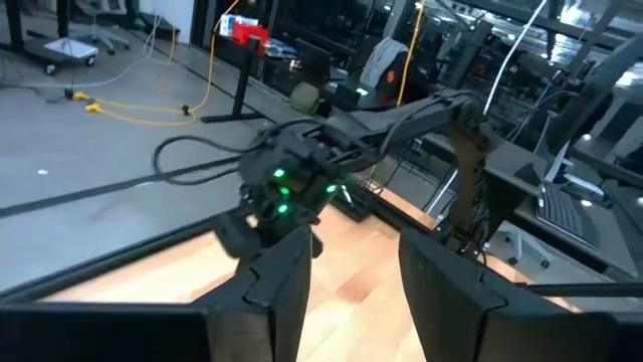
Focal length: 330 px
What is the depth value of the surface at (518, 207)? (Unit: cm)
Close to 107.4 cm.
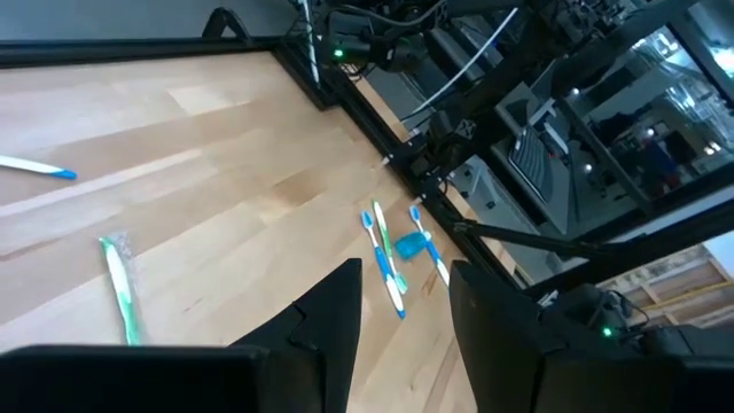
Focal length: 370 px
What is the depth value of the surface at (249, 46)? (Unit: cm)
Close to 66.0 cm.
